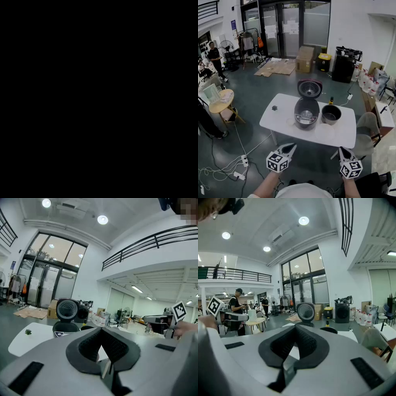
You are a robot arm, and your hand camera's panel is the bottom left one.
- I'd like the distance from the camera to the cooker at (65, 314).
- I'd say 2.2 feet.
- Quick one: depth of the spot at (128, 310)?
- It's about 16.5 feet away.
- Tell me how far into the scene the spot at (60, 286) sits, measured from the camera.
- Its depth is about 9.9 feet.
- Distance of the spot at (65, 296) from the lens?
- That's 10.4 feet.
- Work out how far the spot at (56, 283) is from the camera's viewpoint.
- Close to 9.4 feet.
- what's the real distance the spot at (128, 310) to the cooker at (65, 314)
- Somewhere around 17.6 feet.
